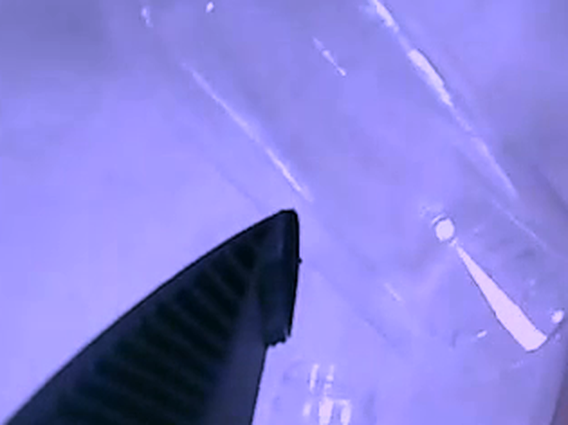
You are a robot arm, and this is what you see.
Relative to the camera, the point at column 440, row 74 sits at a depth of 177 millimetres.
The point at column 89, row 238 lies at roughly 174 millimetres from the camera.
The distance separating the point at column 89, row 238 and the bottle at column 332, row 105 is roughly 58 millimetres.
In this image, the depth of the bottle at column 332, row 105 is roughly 173 millimetres.
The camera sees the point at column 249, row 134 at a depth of 171 millimetres.
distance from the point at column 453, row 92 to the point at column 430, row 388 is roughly 70 millimetres
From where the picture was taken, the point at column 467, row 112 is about 180 millimetres away.
